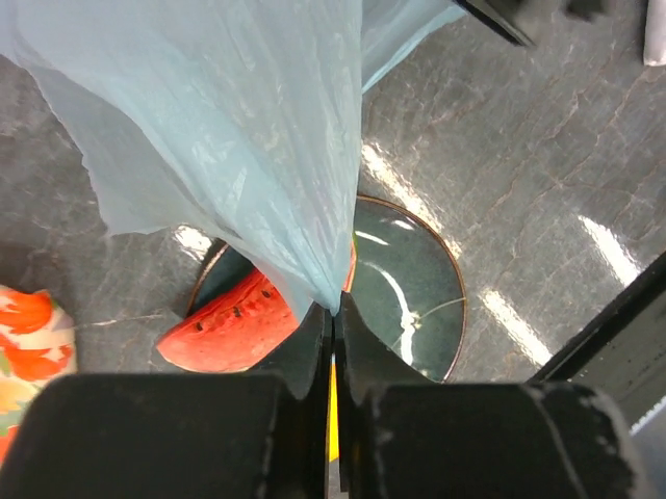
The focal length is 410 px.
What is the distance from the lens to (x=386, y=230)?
0.978 feet

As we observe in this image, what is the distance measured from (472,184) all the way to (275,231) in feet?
0.711

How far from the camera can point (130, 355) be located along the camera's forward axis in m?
0.296

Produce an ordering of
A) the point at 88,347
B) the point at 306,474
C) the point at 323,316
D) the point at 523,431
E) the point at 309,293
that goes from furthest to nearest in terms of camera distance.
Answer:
the point at 88,347
the point at 309,293
the point at 323,316
the point at 306,474
the point at 523,431

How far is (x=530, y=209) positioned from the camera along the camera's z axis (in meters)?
0.340

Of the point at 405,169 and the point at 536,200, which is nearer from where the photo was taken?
the point at 405,169

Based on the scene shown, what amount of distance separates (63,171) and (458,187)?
10.79 inches

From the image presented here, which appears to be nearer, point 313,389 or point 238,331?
point 313,389

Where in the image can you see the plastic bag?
(239, 135)

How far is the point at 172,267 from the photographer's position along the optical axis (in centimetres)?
28.5

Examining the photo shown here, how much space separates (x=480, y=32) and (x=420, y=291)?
0.194 meters

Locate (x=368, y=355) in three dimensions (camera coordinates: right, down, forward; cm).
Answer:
(0.7, 2.3, 8.9)

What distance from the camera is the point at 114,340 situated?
0.290m

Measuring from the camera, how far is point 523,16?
15.4 centimetres

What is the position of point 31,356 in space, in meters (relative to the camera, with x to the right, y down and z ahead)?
(-0.184, 0.063, 0.242)

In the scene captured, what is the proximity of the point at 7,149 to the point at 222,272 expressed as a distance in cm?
14.7

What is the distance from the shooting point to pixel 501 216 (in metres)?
0.335

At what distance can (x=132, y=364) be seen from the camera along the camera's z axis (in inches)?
11.72
